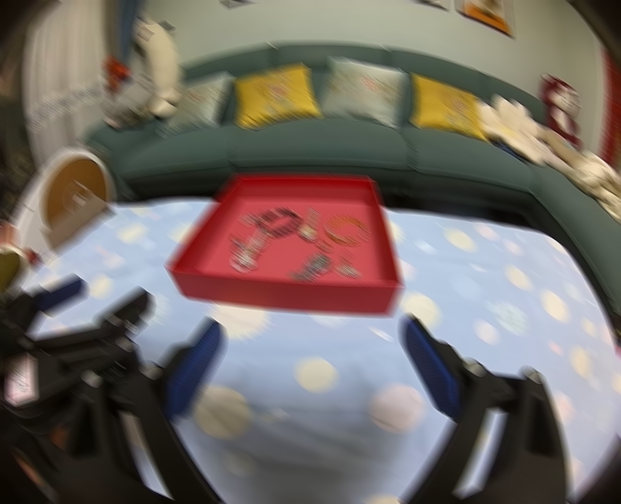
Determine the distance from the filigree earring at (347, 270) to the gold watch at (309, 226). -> 100 millimeters
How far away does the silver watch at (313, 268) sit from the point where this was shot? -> 283 millimeters
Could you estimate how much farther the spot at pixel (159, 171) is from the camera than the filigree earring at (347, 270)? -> 621 millimeters
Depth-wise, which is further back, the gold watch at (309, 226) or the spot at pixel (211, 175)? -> the spot at pixel (211, 175)
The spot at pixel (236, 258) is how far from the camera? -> 309 millimeters
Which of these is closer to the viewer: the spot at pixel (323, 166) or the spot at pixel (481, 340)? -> the spot at pixel (481, 340)
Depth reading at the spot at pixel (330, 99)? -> 1059 millimeters
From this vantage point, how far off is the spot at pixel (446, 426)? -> 138 millimeters
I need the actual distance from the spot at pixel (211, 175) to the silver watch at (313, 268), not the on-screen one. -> 827 millimeters
